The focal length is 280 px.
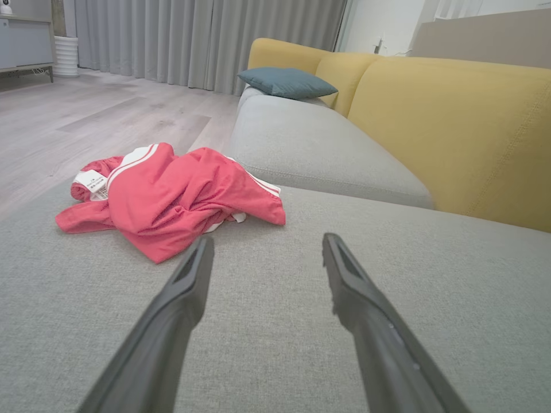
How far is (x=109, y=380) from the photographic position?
53 mm

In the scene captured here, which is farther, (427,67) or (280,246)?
(427,67)

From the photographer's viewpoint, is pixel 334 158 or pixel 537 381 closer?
pixel 537 381

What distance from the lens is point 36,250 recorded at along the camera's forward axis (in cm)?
25.9

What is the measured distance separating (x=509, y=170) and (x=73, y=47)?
3.518m

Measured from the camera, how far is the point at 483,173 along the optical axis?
2.202 ft

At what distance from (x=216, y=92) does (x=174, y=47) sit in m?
0.680

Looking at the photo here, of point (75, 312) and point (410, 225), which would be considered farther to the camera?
point (410, 225)

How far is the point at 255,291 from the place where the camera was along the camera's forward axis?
0.845 ft

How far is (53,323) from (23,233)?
5.60 inches

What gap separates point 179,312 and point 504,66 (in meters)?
0.982

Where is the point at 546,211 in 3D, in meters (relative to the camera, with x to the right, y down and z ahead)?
(0.662, 0.012, 0.679)

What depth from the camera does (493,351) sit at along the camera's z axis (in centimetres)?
24.8

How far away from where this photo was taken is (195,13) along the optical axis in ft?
10.383

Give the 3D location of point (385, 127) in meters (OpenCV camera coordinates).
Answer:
(0.448, -0.322, 1.163)

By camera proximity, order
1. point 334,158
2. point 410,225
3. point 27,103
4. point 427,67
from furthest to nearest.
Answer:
1. point 27,103
2. point 427,67
3. point 334,158
4. point 410,225

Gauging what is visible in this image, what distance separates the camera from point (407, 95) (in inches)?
41.30

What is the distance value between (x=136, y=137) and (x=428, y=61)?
1.469 m

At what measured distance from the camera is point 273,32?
10.819 feet

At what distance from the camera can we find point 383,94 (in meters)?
1.237

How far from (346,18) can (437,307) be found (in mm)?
3543

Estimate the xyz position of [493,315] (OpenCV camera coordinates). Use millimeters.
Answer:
(229, 114, 288)

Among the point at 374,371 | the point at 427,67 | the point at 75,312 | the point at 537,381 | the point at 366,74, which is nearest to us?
the point at 374,371
